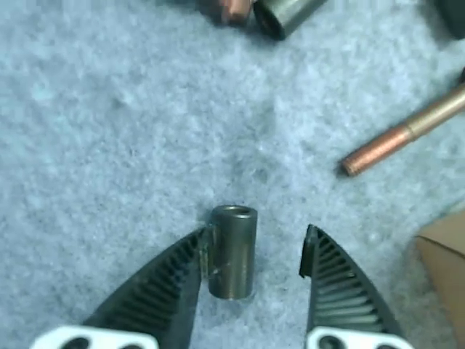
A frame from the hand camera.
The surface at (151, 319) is 5.5 centimeters above the table.
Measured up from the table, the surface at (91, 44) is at 0.0 centimeters.
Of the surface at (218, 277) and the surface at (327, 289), the surface at (218, 277) is lower.
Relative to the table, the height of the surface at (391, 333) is 6.6 centimeters.
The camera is 13.4 centimeters above the table.
